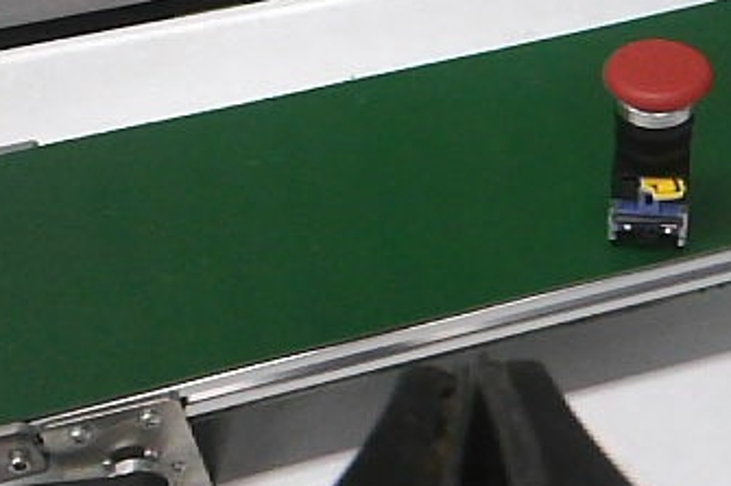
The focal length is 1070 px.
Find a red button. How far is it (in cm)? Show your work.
Position in the image: (662, 75)
Opposite edges: (605, 76), (712, 76)
Size in pixels = 712 − 605 = 107 px
Physical size ≈ 3.8 cm
Depth = focal length × physical size ÷ size in pixels = 1070 × 3.8 ÷ 107 = 38.0 cm
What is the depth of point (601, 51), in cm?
50.2
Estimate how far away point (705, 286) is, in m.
0.426
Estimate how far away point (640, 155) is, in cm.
39.7
